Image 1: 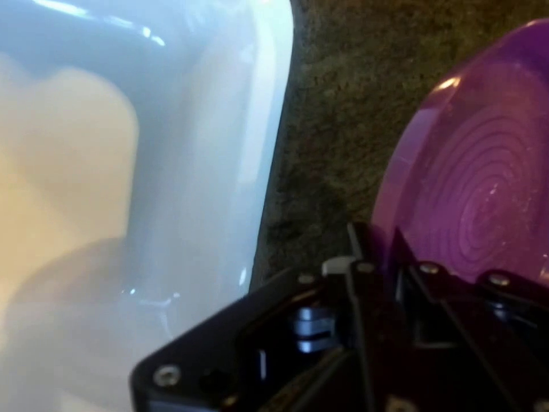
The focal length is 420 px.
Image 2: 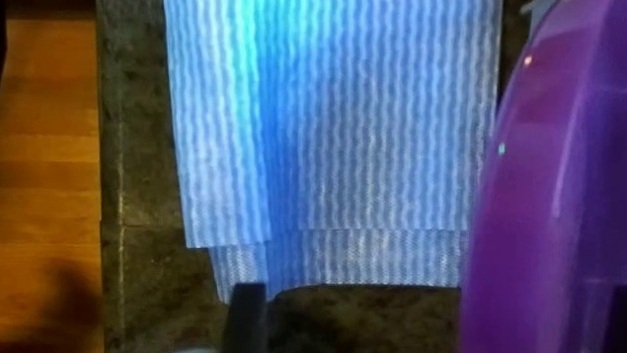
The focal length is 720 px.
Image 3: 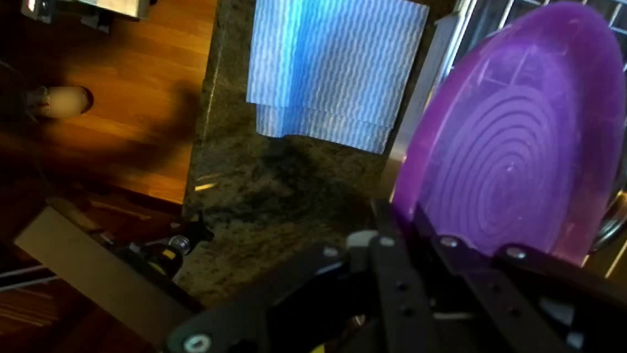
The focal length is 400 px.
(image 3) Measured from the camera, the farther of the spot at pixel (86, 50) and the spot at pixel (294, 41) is the spot at pixel (86, 50).
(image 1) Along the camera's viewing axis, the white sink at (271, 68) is 0.31 m out.
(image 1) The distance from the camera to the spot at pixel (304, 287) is 0.12 m.
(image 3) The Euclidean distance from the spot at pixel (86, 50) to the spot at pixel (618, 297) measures 1.59 m.
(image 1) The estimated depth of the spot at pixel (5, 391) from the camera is 0.37 m.
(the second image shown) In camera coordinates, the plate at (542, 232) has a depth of 0.17 m.
